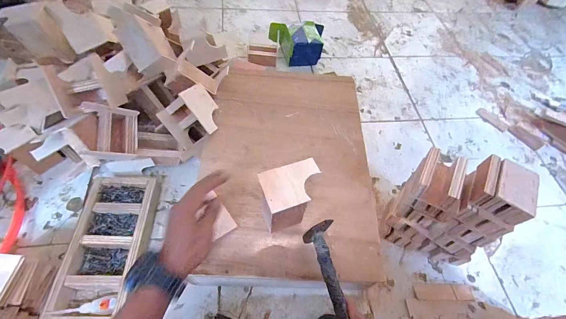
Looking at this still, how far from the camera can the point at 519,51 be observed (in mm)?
1075

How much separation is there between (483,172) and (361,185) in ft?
0.685

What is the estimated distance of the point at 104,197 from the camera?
61.5cm

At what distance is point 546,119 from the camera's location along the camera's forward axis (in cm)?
83.9

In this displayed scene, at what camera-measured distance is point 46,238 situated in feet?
1.920

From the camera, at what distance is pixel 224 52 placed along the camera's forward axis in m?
0.740

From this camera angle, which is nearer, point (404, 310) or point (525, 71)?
point (404, 310)

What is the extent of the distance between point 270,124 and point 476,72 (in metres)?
0.825

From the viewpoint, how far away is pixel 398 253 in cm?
63.3

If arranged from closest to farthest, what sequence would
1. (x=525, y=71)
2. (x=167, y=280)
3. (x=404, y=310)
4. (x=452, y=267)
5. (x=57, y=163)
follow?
1. (x=167, y=280)
2. (x=404, y=310)
3. (x=452, y=267)
4. (x=57, y=163)
5. (x=525, y=71)

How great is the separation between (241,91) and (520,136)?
0.843 metres

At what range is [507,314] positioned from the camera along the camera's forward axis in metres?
0.565

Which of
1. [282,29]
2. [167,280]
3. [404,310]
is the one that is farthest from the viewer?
[282,29]

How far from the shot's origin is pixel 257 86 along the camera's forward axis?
0.718 meters

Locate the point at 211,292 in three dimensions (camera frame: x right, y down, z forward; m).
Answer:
(-0.144, 0.266, 0.562)

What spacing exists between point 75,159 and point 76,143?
105 mm

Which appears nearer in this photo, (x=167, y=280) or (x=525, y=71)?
(x=167, y=280)

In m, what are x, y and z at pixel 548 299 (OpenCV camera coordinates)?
(0.563, 0.296, 0.595)

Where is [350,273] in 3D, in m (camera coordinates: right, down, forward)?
(0.116, 0.195, 0.483)

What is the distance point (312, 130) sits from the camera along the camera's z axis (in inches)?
25.27

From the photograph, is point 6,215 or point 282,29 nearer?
point 6,215

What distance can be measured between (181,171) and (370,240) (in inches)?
18.39

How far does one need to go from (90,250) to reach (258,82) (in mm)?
527
